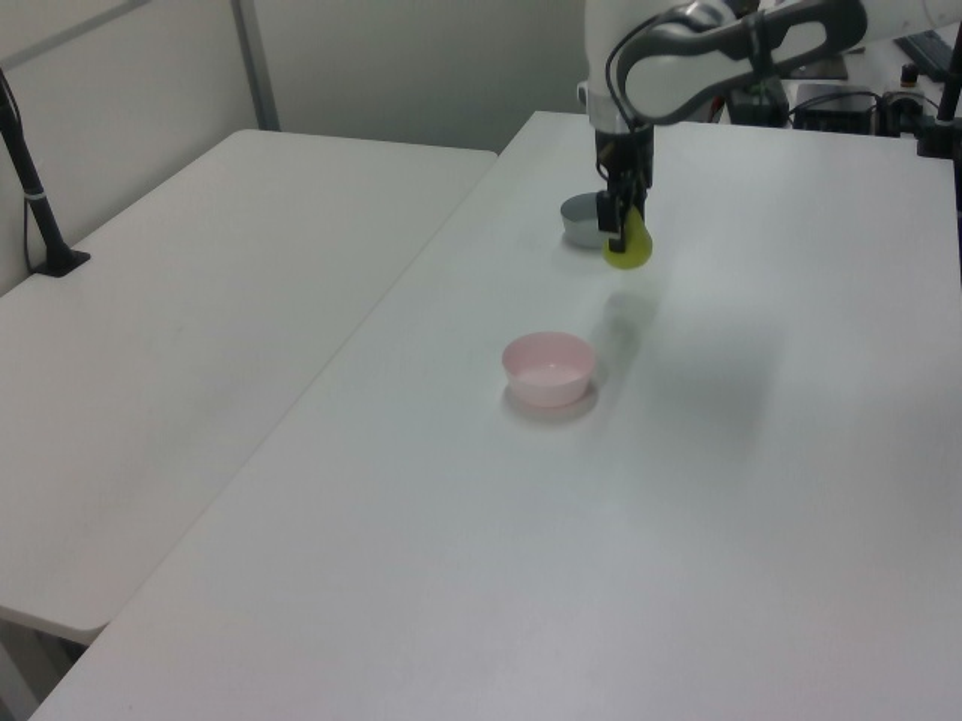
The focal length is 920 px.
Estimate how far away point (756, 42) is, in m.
0.919
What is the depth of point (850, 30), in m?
0.887
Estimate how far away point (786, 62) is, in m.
0.922
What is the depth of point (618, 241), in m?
1.231
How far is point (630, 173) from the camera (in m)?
1.201
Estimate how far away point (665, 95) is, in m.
0.977
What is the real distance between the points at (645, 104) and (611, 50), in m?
0.116
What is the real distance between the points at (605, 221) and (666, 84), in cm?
26.5
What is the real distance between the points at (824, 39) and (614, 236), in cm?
39.7
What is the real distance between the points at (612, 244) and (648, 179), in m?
0.112
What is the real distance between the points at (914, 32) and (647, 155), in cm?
34.7
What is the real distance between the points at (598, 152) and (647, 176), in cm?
11.6
